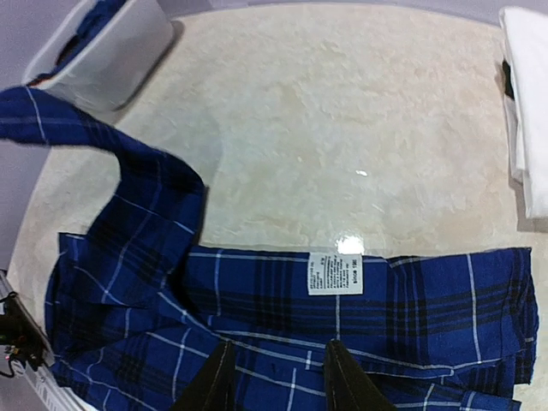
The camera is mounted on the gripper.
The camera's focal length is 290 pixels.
open gripper how much for the white label at pixel [336, 274]?

around 1.9 inches

Which would the camera see as farther away: the plaid shirt at pixel [143, 301] or the white label at pixel [336, 274]?

the plaid shirt

What is the direct line distance between the white label at pixel [336, 274] and the plaid shirt at pixel [143, 301]?

around 8.4 inches

